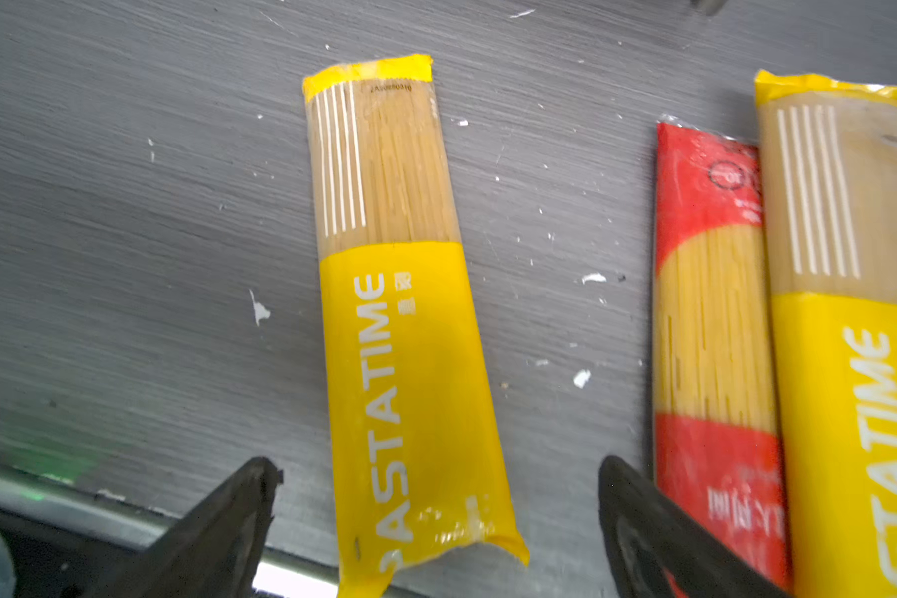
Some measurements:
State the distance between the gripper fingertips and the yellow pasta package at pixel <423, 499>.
5.5 centimetres, roughly.

